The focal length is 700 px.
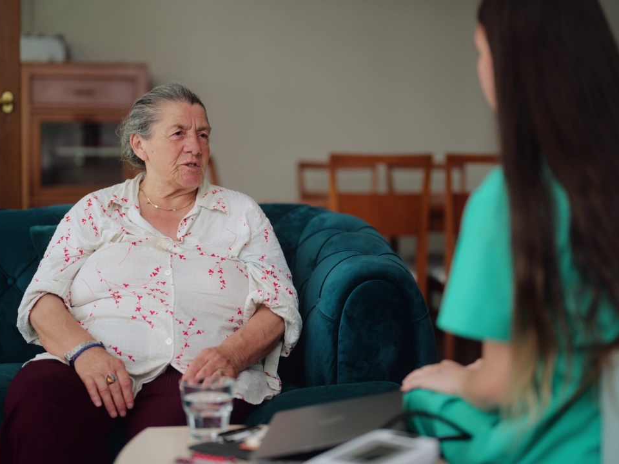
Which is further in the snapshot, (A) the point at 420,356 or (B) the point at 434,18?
(B) the point at 434,18

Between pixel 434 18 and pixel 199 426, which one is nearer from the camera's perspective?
pixel 199 426

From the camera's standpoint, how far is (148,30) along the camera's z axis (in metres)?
4.60

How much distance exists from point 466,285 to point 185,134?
44.2 inches

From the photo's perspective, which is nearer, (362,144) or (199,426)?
(199,426)

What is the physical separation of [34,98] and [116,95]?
1.49 feet

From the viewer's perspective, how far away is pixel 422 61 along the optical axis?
4924 mm

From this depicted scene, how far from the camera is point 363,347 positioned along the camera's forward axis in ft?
5.03

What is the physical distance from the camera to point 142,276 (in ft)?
5.34

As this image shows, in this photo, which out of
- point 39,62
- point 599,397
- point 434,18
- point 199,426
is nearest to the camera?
point 599,397

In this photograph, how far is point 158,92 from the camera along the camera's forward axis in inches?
70.7

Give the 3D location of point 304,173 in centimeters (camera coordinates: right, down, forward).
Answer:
(-3, -41, 489)

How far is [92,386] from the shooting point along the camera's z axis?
4.58ft

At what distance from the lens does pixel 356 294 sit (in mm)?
1533

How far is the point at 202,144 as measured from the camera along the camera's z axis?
5.87ft

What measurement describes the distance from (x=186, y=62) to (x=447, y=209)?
2093 millimetres

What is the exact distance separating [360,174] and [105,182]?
5.74ft

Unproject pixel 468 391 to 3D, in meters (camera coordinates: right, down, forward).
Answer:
(0.20, 0.20, 0.89)

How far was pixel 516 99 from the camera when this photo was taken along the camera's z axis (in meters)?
0.83

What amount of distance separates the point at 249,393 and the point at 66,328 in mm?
422

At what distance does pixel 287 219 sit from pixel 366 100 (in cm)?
297

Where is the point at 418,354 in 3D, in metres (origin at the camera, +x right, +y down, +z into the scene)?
(0.24, 0.27, 1.57)

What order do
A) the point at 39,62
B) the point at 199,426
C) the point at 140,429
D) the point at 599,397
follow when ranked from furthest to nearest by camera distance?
the point at 39,62, the point at 140,429, the point at 199,426, the point at 599,397
